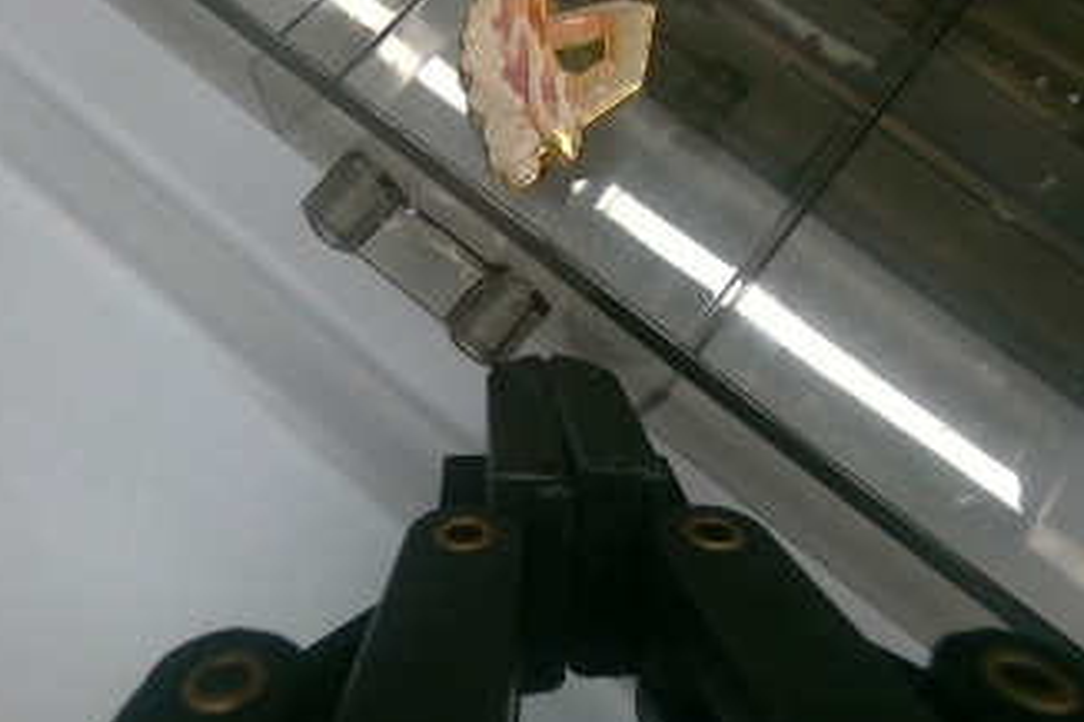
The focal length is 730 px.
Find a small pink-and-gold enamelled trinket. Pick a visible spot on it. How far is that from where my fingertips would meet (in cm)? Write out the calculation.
Where the fingertips would meet: at (525, 411), depth ≈ 11.2 cm
Small pink-and-gold enamelled trinket: at (533, 101), depth ≈ 11.2 cm
Ahead = object depth - fingertip depth = 11.2 - 11.2 = 0.0 cm
Right of the fingertips ≈ 0.1 cm
Down from the fingertips ≈ -4.8 cm
Total distance = sqrt(ahead^2 + right^2 + down^2) = sqrt(0.0^2 + 0.1^2 + (-4.8)^2) = 4.8 cm
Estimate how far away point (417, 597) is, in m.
0.061
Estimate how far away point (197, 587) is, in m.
0.123
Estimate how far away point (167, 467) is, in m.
0.129
